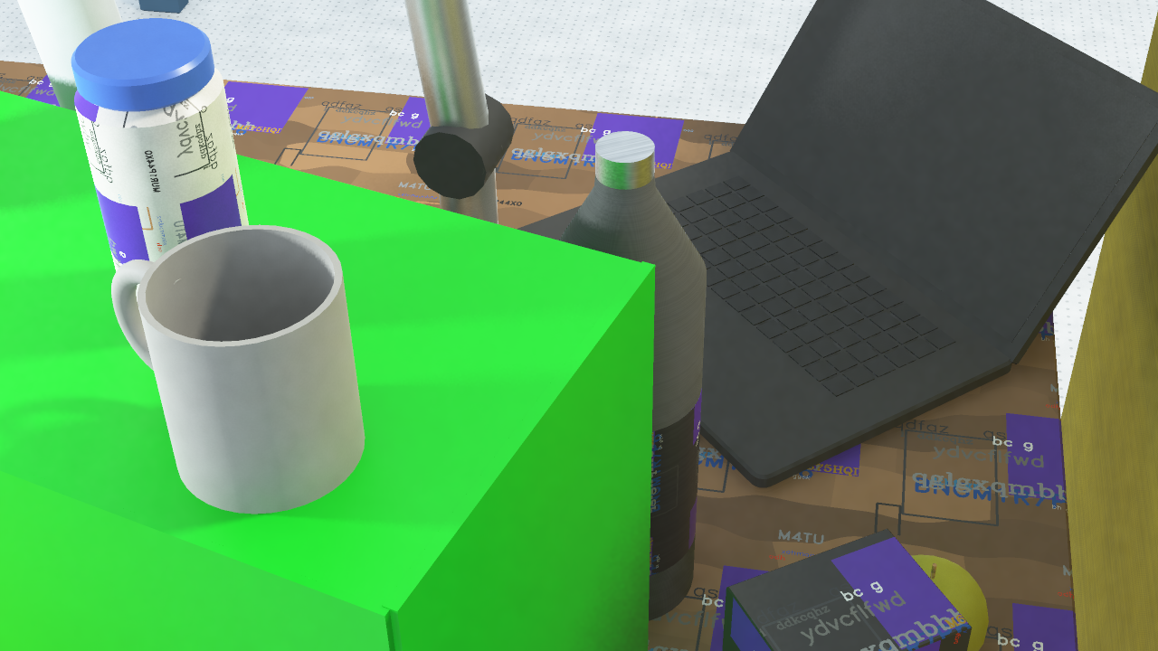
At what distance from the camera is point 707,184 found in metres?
1.298

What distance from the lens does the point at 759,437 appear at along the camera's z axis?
1.054 meters

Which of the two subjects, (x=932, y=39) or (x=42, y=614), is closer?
(x=42, y=614)

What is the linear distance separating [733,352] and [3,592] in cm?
57.2

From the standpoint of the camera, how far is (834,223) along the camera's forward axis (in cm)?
124.7

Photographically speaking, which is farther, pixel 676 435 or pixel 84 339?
pixel 676 435

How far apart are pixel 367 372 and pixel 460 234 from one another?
0.361ft

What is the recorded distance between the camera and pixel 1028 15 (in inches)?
113.51

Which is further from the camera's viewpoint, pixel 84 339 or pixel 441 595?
pixel 84 339

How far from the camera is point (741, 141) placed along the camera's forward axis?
133.3 cm

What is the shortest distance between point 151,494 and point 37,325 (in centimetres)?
13.5

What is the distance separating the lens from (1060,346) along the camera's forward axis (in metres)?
2.128

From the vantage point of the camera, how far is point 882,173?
1.222 metres

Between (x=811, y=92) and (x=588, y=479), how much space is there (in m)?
0.637

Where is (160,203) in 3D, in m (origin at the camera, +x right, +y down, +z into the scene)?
(-0.177, -0.052, 0.661)

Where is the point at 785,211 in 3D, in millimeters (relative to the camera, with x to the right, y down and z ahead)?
(168, -93, 1266)

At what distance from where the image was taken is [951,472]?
104.2 cm
